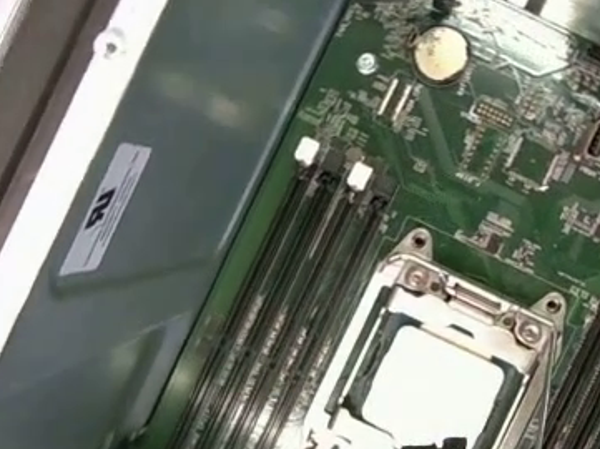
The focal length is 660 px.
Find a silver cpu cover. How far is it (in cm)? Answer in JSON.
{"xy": [441, 360], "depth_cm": 23.9}
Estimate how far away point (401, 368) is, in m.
0.24
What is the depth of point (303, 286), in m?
0.24
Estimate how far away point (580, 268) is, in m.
0.25
